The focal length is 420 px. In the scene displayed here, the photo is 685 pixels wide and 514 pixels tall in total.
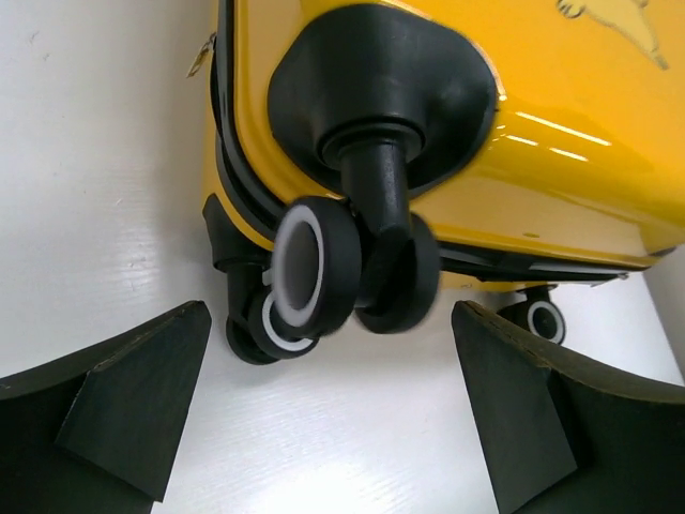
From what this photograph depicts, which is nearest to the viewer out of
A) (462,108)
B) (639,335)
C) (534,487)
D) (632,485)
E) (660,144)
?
(632,485)

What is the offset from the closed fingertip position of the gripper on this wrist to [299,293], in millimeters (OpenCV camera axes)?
(-11, -5, 5)

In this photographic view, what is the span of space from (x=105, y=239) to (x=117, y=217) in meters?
0.02

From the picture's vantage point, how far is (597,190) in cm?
21.1

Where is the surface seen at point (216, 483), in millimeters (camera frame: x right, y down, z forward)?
(-86, 147, 278)

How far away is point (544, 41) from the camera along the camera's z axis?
0.638ft

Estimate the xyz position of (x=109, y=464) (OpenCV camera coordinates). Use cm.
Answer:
(-5.1, 4.3, 8.9)

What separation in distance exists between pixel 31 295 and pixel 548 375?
0.951ft

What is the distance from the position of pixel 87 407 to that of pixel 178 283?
0.23 m

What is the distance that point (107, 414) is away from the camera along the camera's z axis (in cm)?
8.8

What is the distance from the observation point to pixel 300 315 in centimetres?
15.1

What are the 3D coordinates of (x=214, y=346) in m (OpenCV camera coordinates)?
(-0.094, 0.060, 0.301)

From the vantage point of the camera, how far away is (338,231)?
5.65 inches

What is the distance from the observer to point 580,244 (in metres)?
0.28

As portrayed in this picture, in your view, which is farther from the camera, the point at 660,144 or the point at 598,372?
the point at 660,144

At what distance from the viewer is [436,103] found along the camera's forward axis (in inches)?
6.11

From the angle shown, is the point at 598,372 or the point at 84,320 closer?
the point at 598,372

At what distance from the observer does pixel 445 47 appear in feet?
0.51

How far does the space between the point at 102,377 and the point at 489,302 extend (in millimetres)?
414

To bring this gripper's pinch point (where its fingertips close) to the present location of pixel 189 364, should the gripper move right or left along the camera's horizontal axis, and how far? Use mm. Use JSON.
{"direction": "left", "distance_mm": 44}

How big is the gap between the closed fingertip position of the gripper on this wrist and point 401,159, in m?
0.06

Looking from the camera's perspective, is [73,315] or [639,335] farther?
[639,335]

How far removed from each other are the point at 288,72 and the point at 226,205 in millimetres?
100

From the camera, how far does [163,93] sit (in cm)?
33.5

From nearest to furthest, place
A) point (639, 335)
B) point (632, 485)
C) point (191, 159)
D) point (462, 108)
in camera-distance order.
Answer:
1. point (632, 485)
2. point (462, 108)
3. point (191, 159)
4. point (639, 335)

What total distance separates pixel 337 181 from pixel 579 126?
115 millimetres

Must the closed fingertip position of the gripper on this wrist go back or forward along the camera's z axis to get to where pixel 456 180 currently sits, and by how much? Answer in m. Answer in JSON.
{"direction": "forward", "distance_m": 0.036}
